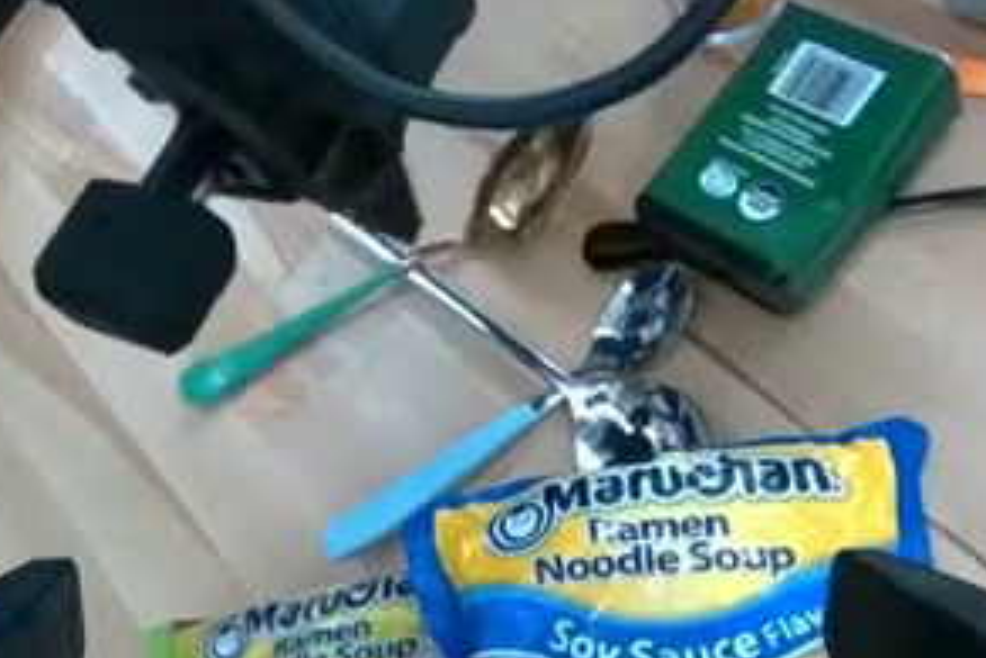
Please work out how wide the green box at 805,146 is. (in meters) 0.083 m
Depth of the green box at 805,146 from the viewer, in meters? I'd say 0.326 m.
